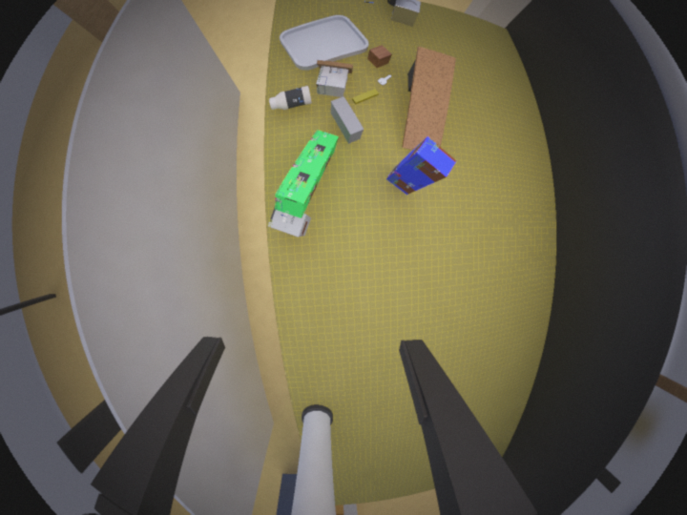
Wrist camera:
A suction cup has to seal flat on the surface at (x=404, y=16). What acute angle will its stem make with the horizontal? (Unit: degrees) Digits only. 0
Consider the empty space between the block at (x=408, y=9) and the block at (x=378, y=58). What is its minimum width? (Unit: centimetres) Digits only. 18.1
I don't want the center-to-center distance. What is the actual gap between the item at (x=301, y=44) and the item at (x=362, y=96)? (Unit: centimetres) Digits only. 13.3
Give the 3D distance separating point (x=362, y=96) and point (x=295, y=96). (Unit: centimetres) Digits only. 16.1
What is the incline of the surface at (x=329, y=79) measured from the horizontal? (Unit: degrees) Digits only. 0
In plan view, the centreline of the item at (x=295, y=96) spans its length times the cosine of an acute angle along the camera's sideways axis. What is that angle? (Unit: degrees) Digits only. 13
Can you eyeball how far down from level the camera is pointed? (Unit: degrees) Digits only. 83
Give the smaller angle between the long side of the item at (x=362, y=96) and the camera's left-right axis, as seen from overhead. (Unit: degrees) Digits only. 30
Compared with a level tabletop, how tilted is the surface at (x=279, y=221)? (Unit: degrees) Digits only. 0
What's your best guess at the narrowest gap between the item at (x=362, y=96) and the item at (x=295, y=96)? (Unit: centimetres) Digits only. 9.9
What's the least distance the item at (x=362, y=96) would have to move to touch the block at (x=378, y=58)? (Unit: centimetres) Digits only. 8.0
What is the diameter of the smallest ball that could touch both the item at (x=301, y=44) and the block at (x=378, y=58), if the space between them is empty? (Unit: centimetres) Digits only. 2.6
